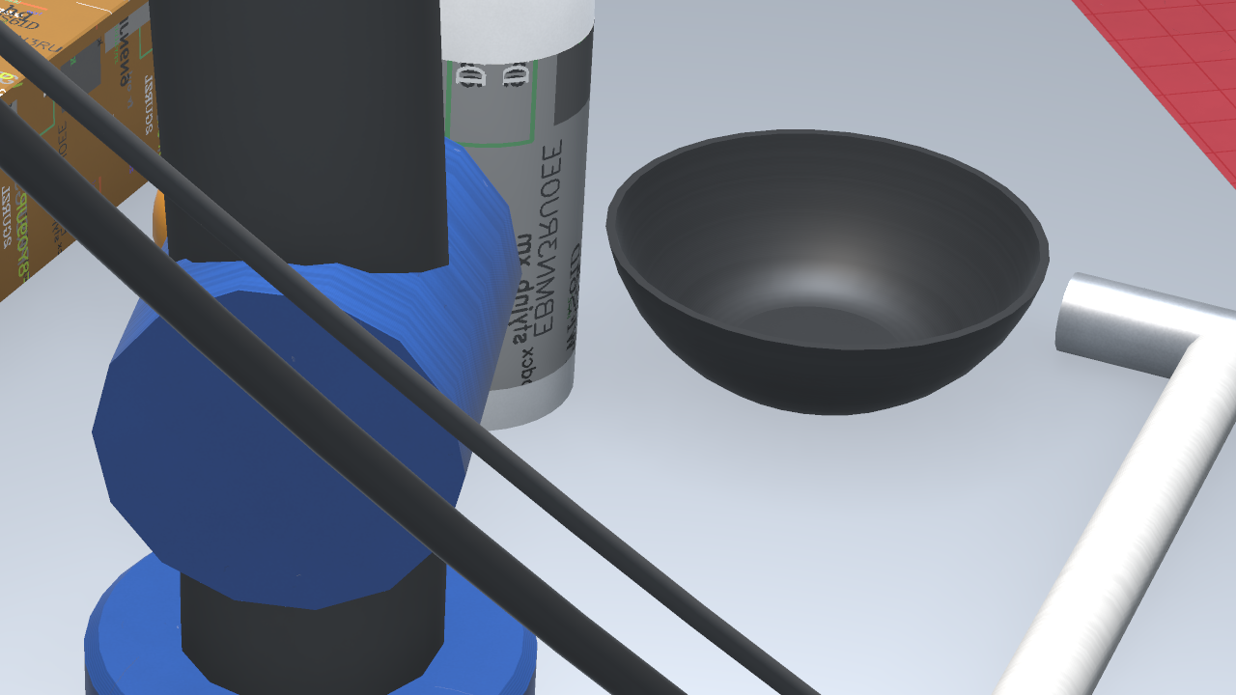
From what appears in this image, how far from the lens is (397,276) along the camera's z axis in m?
0.937

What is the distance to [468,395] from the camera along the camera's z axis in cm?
94.4

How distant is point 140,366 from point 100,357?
0.283 meters

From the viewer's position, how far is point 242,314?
3.008 ft

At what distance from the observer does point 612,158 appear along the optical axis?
4.397ft

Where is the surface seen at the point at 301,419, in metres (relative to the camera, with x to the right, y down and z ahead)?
(-0.049, 0.011, 0.583)

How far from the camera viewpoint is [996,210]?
1236 mm

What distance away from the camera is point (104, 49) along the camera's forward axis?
49.30 inches

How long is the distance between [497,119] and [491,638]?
177mm

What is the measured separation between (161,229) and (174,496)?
0.906 ft

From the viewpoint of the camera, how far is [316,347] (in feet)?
3.016

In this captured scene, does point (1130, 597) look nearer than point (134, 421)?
No

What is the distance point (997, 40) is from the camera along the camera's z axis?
4.719ft

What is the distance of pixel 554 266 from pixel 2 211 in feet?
0.619

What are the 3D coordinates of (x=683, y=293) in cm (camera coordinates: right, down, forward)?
(2.1, -1.8, 123.6)

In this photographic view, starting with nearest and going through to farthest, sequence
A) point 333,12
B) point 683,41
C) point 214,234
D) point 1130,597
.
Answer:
point 214,234, point 333,12, point 1130,597, point 683,41

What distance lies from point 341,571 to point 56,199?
0.399 meters

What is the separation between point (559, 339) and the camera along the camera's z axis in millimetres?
1181

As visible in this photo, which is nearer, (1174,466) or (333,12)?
(333,12)

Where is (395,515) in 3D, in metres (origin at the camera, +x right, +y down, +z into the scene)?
(-0.035, 0.027, 0.593)

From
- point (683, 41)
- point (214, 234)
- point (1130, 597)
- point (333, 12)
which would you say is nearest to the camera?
point (214, 234)

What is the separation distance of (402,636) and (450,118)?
19.3 centimetres

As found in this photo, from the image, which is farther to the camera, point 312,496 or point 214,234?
point 312,496
